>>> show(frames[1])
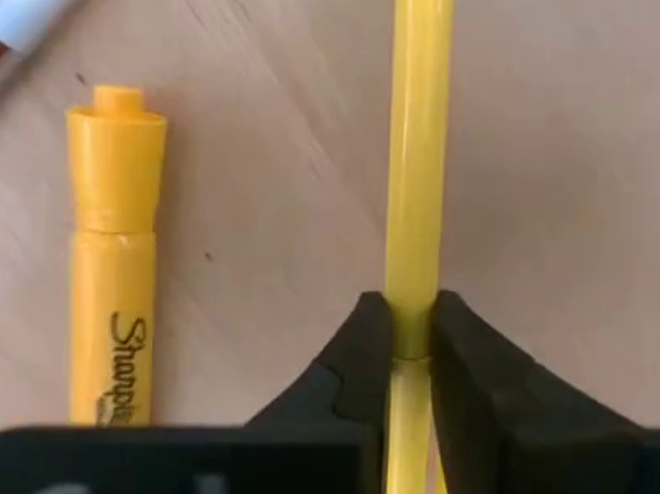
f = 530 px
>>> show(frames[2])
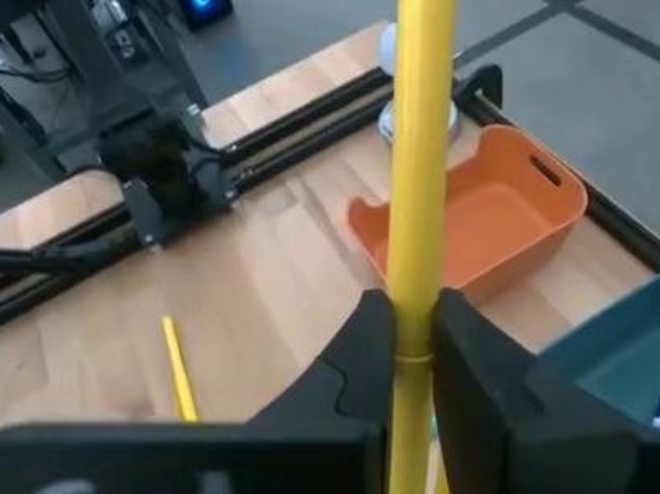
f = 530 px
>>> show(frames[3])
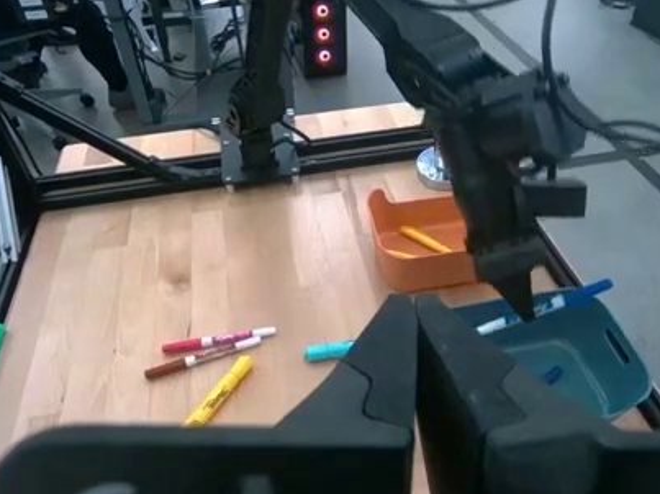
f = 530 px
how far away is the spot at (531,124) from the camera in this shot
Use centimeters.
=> 39.6 centimetres
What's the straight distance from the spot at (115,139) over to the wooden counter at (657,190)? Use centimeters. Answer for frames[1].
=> 11.0 centimetres
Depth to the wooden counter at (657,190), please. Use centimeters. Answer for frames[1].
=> 10.7 centimetres
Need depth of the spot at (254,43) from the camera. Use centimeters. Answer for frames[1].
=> 10.6 centimetres
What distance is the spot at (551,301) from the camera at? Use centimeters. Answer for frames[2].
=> 49.3 centimetres
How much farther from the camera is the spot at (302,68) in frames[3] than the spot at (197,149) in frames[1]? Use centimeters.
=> 268.0 centimetres
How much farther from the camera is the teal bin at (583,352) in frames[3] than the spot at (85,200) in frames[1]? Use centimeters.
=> 47.9 centimetres
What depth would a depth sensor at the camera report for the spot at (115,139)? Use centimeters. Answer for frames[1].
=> 10.1 centimetres
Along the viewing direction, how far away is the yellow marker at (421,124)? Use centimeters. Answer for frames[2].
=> 9.0 centimetres
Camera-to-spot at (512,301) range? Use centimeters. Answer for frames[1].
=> 11.7 centimetres
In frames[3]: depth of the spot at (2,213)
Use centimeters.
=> 76.3 centimetres
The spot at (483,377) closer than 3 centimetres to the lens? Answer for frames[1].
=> no
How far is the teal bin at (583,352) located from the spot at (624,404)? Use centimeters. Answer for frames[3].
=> 8.8 centimetres
